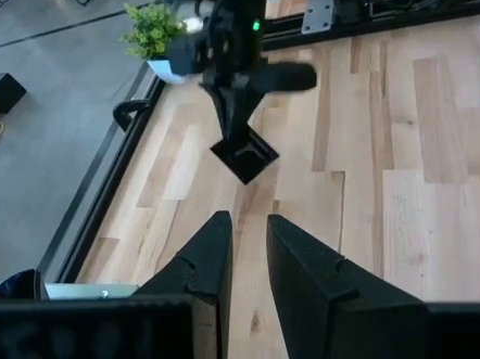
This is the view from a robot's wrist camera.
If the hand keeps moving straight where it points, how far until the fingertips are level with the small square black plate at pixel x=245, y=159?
about 32.6 cm

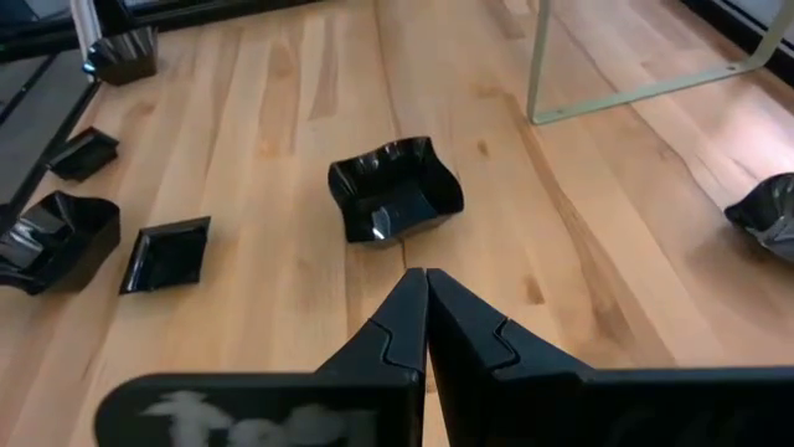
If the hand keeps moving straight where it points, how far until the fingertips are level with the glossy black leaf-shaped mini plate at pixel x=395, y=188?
about 22.2 cm

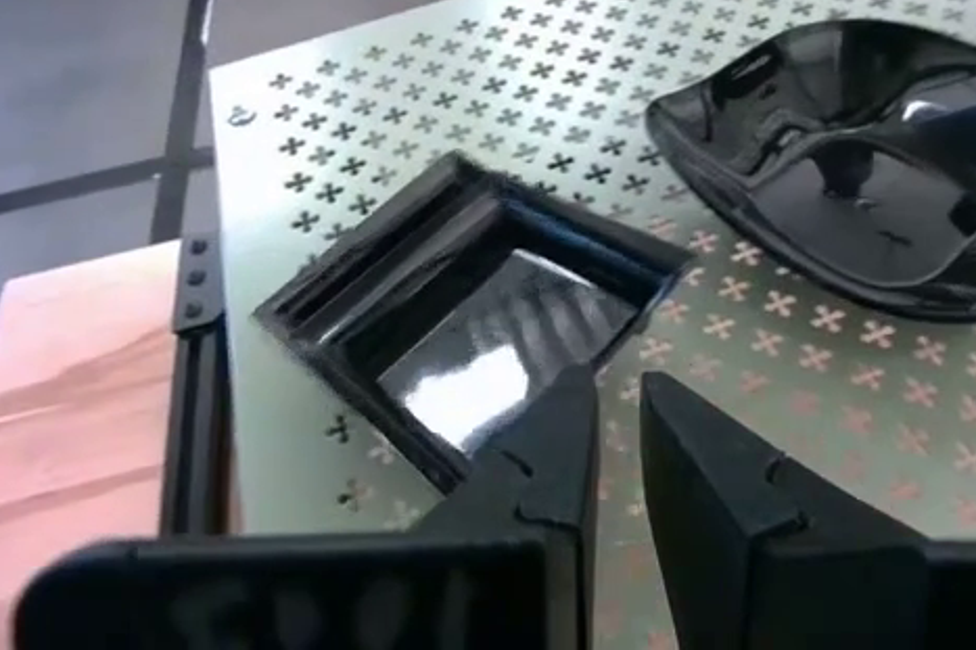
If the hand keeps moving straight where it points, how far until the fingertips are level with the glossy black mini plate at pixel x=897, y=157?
about 5.8 cm

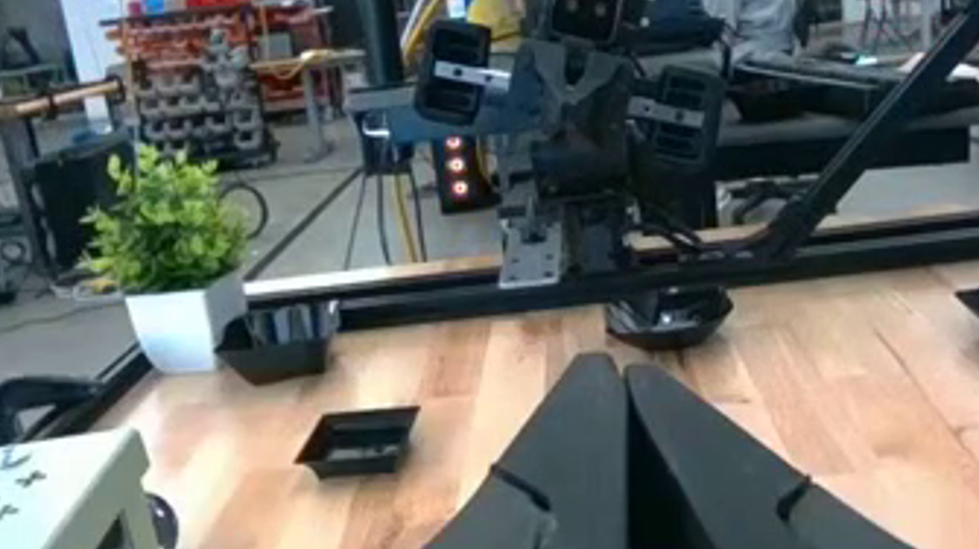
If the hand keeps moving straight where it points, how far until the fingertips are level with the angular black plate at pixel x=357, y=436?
about 30.5 cm

